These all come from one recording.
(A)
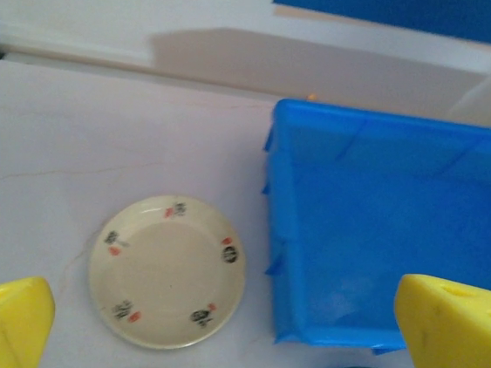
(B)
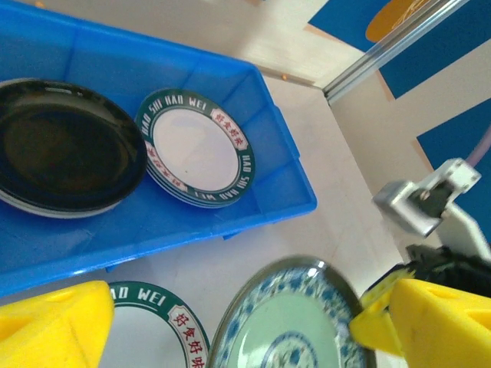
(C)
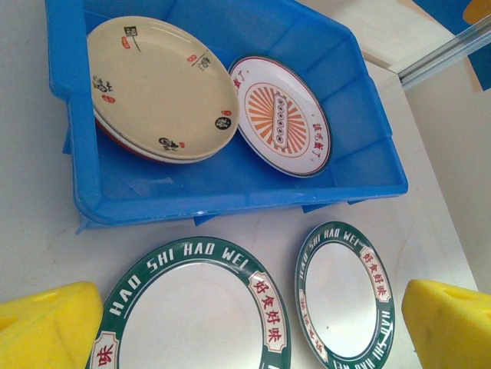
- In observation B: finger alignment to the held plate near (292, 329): right by 3 centimeters; down by 11 centimeters
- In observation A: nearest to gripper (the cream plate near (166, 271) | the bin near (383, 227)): the cream plate
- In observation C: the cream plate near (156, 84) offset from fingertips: left by 9 centimeters; up by 3 centimeters; forward by 23 centimeters
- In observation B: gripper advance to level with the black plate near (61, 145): 21 centimeters
